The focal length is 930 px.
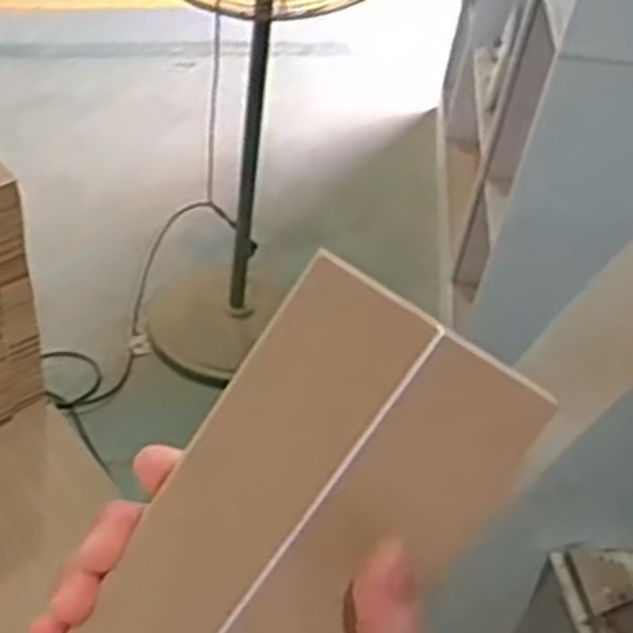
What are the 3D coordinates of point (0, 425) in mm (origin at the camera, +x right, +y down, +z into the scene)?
(-346, 118, 977)

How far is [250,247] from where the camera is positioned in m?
2.114

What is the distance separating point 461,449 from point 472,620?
1318 millimetres

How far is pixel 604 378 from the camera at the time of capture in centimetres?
113.6

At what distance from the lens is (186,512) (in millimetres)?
280

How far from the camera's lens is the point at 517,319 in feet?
6.275

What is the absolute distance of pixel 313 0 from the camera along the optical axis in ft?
5.364

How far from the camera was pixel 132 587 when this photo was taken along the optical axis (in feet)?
0.937

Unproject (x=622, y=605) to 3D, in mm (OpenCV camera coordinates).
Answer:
(343, 333, 1126)

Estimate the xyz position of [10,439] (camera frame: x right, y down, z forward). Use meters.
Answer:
(-0.334, 0.134, 0.975)

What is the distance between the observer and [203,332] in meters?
2.075

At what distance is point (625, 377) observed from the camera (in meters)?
1.123

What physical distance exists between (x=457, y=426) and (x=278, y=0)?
1.522 meters

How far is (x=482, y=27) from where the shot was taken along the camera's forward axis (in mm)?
2464

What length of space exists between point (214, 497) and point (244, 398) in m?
0.032

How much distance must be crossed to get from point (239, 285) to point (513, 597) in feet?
3.087

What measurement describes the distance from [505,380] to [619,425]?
940 mm
